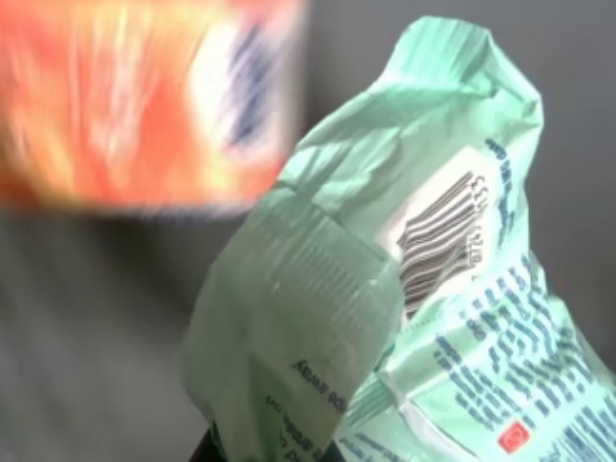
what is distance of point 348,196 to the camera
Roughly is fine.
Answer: about 9 centimeters
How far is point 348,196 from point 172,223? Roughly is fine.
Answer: about 10 centimeters
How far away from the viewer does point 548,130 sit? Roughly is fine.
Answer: about 20 centimeters
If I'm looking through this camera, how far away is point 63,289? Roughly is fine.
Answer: about 17 centimeters
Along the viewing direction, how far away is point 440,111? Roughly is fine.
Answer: about 10 centimeters
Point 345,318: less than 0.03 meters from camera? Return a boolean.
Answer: false
